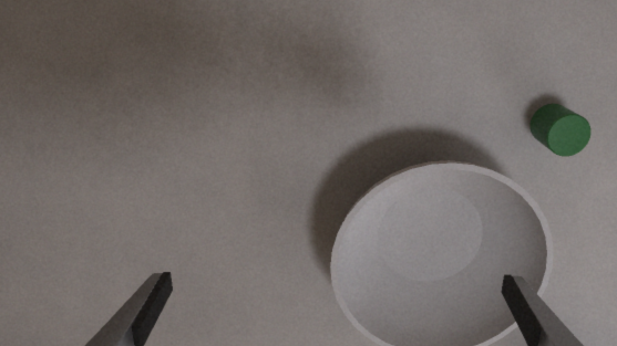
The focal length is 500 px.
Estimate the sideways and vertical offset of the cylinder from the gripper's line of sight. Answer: Right by 0.102 meters, then up by 0.010 meters.
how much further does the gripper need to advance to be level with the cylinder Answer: About 0.102 meters.
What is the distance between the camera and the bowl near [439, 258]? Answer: About 0.271 meters.
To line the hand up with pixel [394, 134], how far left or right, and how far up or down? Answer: Right by 0.028 meters, then up by 0.002 meters.
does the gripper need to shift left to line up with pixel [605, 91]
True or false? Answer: False.
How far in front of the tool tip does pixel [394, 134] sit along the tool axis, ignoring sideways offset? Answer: About 0.124 meters.
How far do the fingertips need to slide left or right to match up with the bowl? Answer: Right by 0.054 meters.
